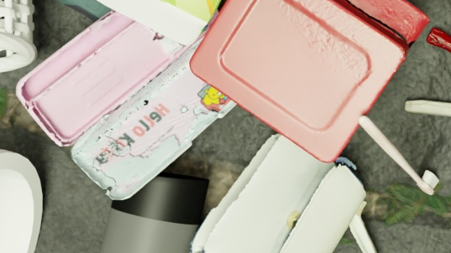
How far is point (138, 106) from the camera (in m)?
0.679
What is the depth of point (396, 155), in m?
0.674
